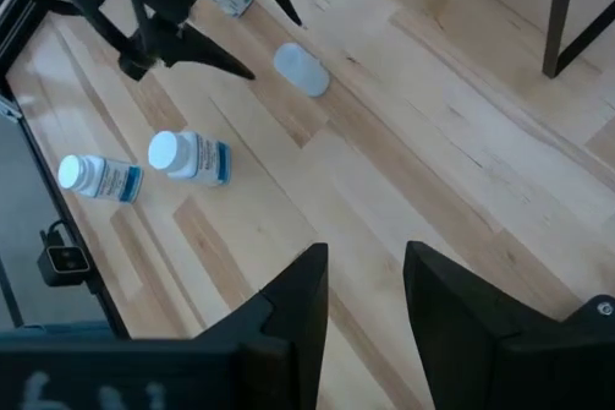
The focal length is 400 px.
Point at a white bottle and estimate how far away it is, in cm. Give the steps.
Location: (187, 154)
Edge pixels: (148, 149), (230, 164)
Span in pixels = sqrt((230 - 148)^2 + (164 - 149)^2) = 83 px
Real span: about 8.8 cm
Depth = focal length * real span / span in pixels = 400 * 8.8 / 83 = 42.4 cm
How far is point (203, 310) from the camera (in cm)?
44.5
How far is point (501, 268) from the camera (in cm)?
32.4
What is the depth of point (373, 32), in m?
0.40
